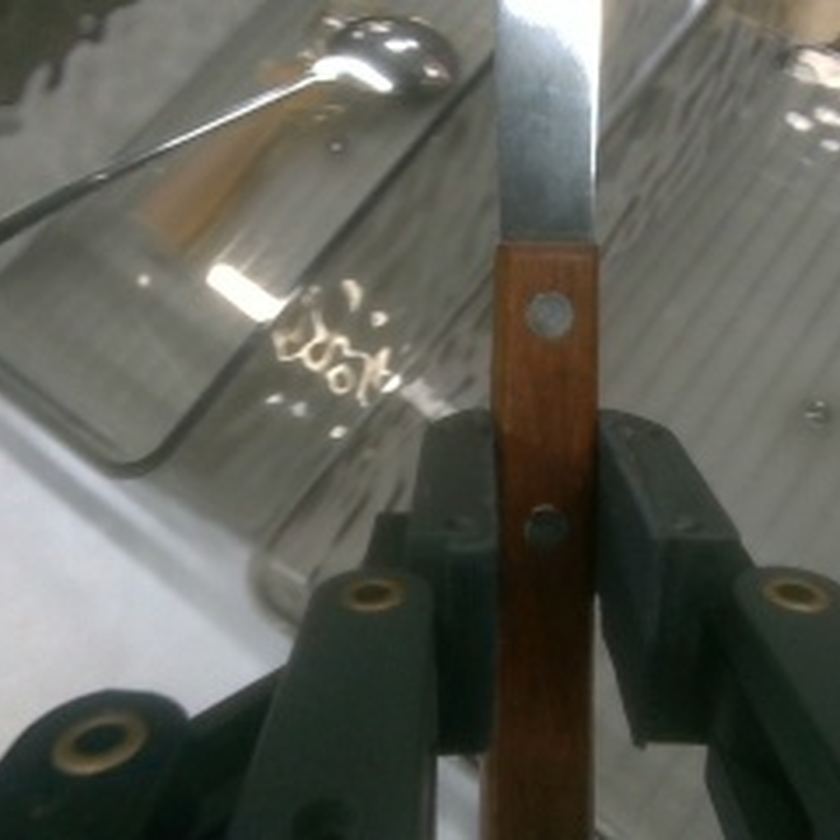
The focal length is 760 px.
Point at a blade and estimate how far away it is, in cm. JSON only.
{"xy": [540, 50], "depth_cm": 8.5}
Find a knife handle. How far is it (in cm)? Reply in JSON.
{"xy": [544, 379], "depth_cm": 8.4}
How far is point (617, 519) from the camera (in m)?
0.081
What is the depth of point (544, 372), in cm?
8.4
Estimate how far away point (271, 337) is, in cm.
16.5
